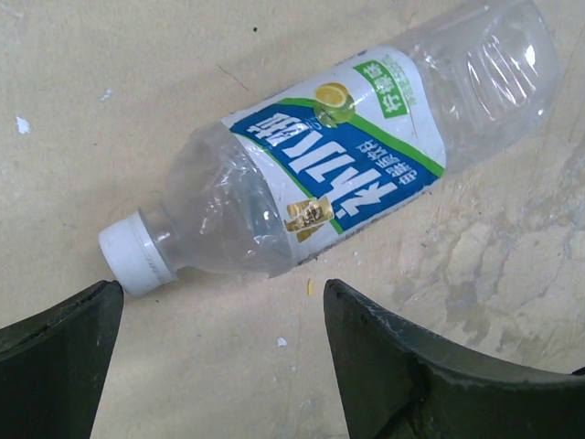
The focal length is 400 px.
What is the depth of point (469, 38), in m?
0.148
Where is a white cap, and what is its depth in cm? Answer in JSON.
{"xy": [140, 269], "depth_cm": 14.2}
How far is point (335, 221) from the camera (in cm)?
14.1
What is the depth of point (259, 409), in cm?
21.9
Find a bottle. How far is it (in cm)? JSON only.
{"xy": [288, 174], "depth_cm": 13.2}
